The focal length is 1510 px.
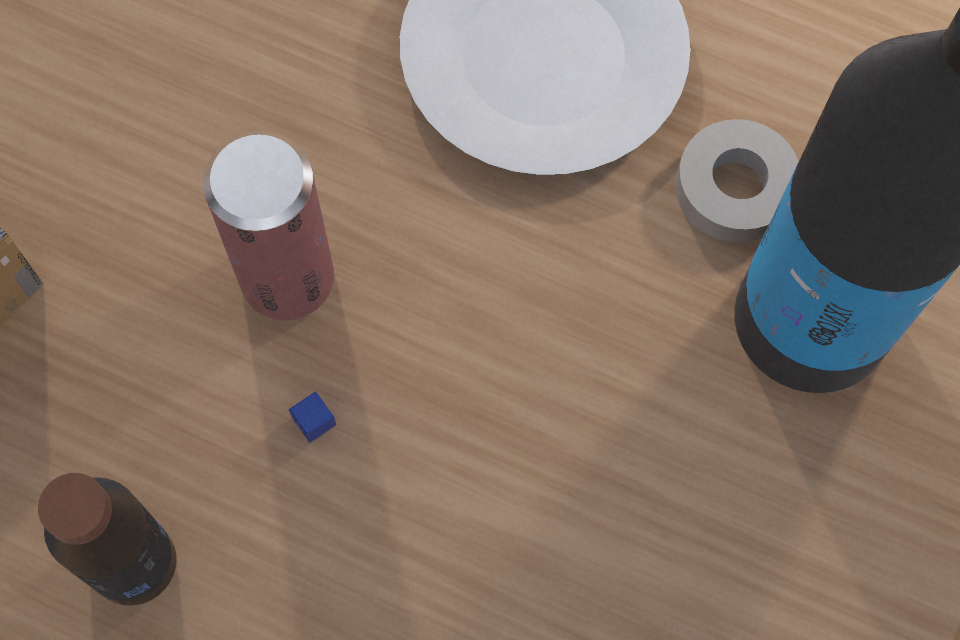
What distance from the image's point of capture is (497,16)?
0.905 metres

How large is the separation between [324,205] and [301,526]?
0.614ft

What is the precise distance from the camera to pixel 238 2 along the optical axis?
2.991 ft

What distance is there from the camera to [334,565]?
0.795m

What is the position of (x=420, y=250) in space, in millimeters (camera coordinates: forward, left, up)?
(857, 34, 40)

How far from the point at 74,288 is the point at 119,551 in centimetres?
20.4

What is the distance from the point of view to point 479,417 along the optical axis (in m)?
0.824

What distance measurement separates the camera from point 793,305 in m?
0.743

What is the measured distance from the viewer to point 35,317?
841mm

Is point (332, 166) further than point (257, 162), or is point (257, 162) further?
point (332, 166)

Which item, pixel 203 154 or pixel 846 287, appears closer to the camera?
pixel 846 287

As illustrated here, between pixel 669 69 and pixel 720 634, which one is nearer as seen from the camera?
pixel 720 634

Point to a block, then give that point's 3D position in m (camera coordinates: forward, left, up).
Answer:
[312,417], at (0.805, 0.089, -0.052)

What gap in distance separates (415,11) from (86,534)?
0.383 meters

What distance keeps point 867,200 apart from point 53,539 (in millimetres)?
391

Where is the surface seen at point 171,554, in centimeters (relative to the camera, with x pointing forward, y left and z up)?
(78.1, 16.0, -12.2)

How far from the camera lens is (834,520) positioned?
2.644ft

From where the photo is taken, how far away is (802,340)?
76.7 cm
